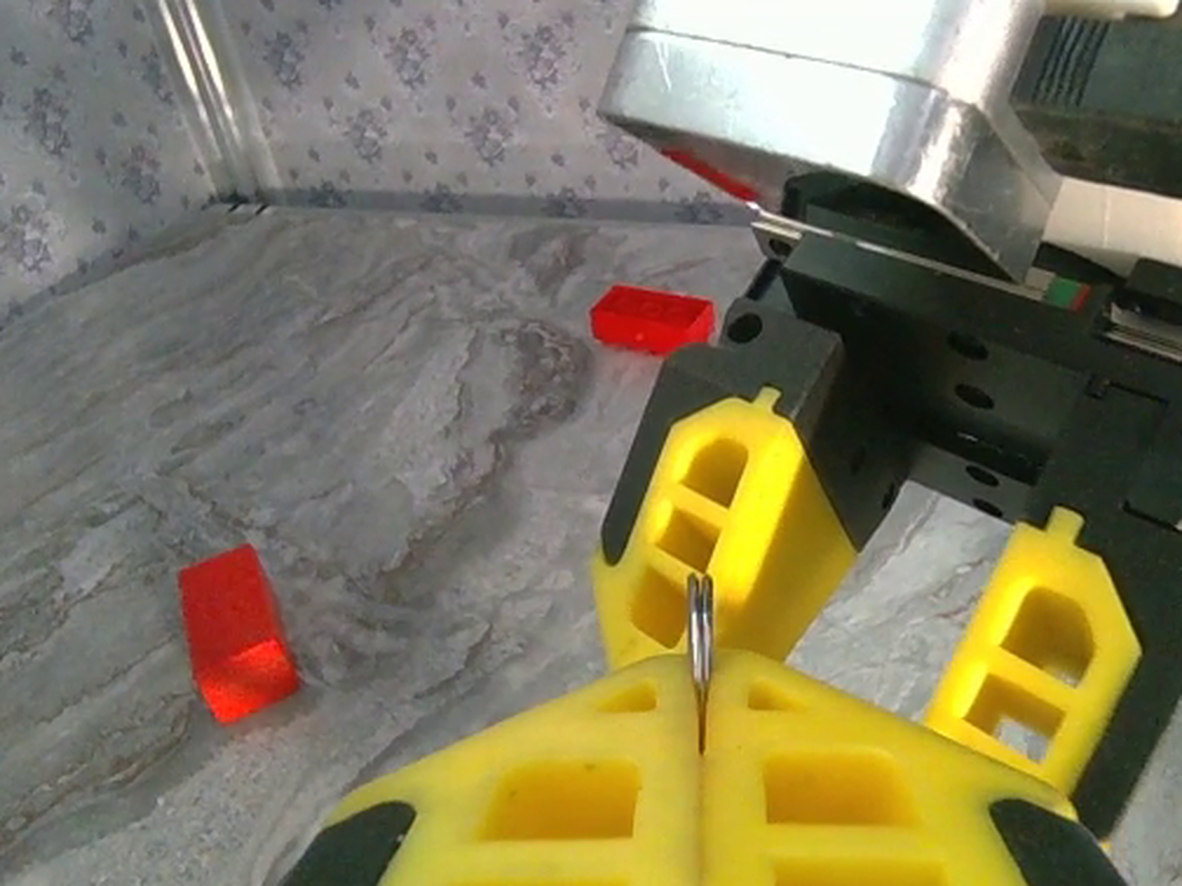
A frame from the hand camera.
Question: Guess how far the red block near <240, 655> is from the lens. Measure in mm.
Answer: 327 millimeters

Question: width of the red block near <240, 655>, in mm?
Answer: 30 millimeters

